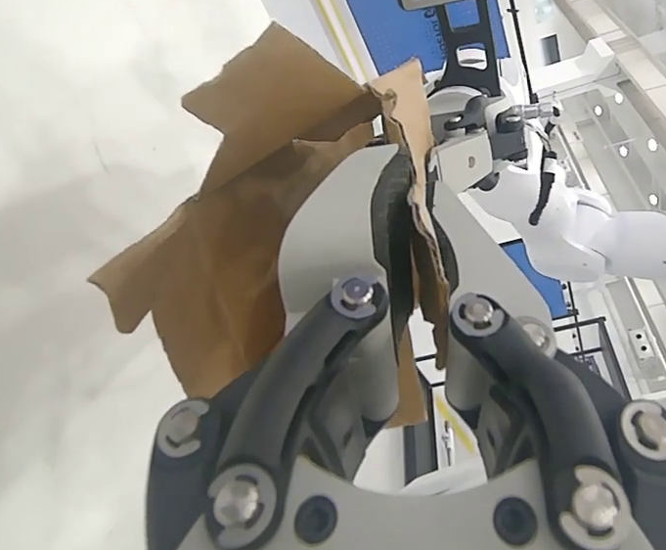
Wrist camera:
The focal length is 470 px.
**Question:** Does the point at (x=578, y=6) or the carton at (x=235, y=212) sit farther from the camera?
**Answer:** The point at (x=578, y=6), it's more distant.

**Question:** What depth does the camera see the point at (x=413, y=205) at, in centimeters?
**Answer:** Its depth is about 11.9 centimeters.

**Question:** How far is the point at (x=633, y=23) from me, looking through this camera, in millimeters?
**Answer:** 5423 millimeters from the camera.

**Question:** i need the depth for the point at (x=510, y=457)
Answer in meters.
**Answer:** About 0.082 meters.

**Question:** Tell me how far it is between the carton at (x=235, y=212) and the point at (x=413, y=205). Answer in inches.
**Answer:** 2.4 inches

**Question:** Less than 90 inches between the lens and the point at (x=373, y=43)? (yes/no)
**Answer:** No.

